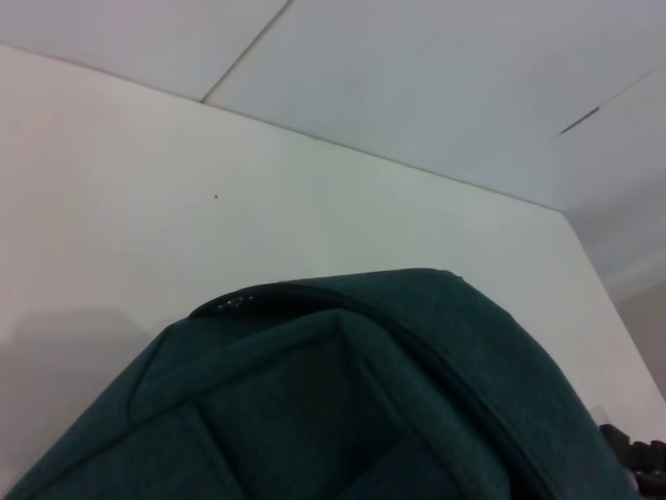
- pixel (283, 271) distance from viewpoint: 0.422m
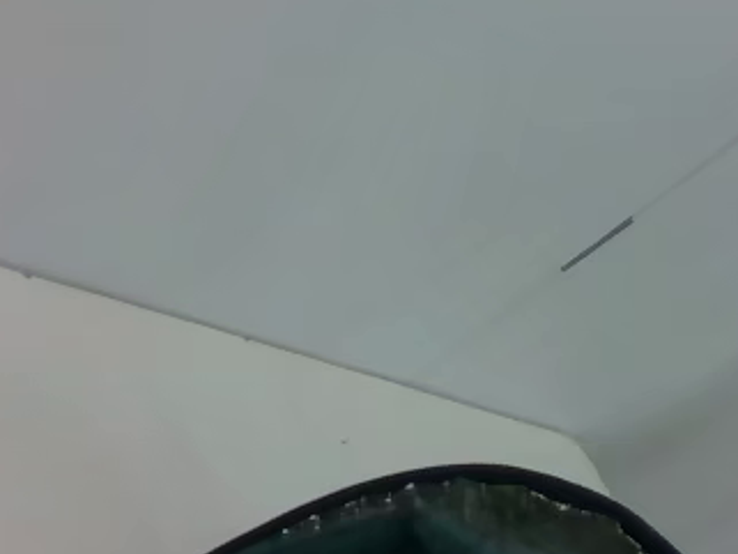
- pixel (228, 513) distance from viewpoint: 0.516m
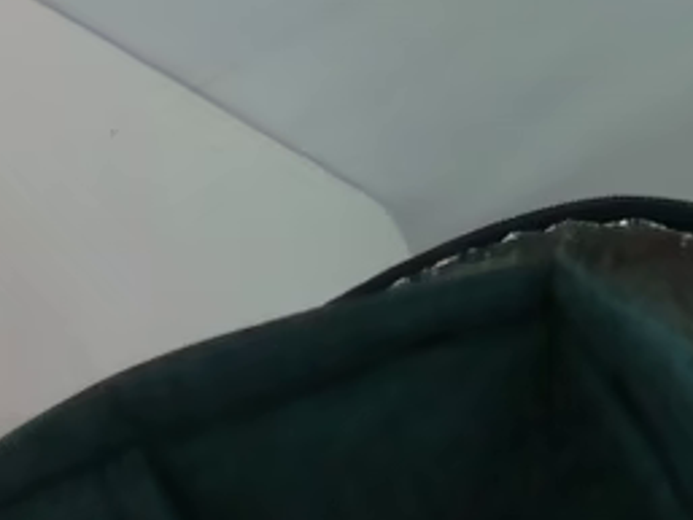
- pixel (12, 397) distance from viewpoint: 0.432m
